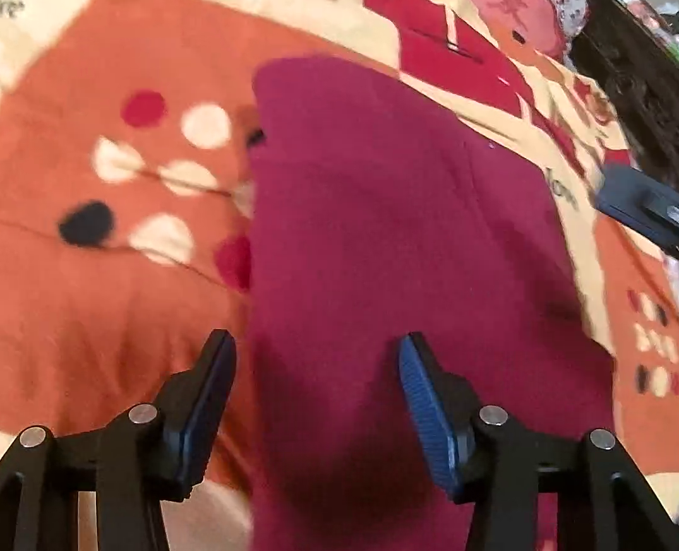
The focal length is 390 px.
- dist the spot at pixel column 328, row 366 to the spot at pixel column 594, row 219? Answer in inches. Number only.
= 16.5
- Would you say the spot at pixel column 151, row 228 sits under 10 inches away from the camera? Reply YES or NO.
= YES
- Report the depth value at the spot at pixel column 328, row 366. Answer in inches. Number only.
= 4.7
